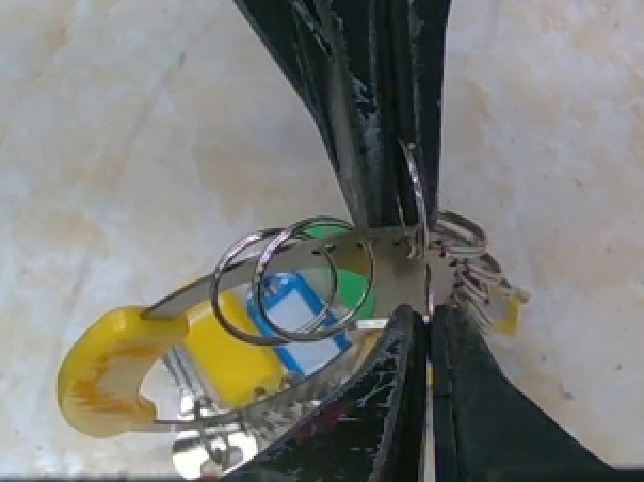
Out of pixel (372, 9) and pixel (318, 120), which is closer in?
Pixel (372, 9)
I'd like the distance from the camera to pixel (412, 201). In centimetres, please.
About 15.1 centimeters
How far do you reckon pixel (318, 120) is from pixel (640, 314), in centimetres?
About 18.1 centimeters
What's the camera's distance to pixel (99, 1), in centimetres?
About 32.5 centimeters
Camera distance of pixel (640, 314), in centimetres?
About 29.7 centimeters
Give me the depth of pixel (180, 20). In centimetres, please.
About 32.4 centimeters
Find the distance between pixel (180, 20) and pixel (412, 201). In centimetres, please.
About 20.1 centimeters
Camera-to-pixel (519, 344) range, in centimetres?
About 29.1 centimeters
